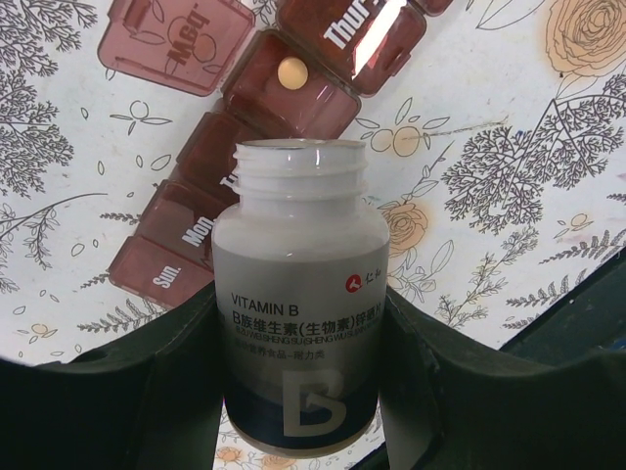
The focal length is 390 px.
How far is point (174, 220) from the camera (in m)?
0.139
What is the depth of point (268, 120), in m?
0.136
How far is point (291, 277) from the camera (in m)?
0.088
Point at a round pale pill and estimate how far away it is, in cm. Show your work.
Pixel: (290, 71)
Opposite edges: (292, 57), (292, 89)
Apparent span = 89 - 57 = 32 px
Actual span ≈ 1.0 cm
Distance = focal length · actual span / apparent span = 390 · 1.0 / 32 = 12.2 cm
